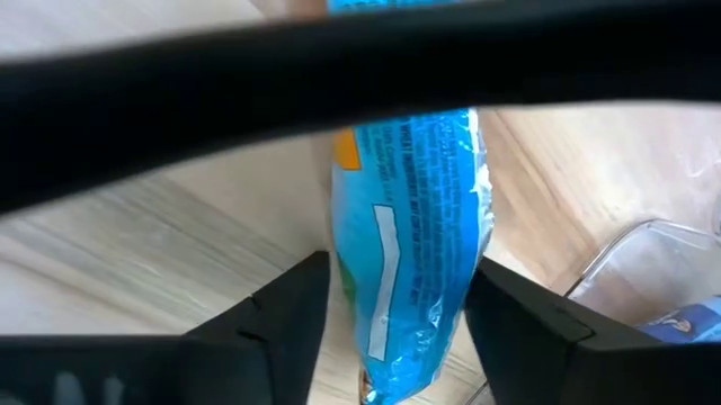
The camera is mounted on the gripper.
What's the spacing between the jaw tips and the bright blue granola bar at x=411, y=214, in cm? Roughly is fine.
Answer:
4 centimetres
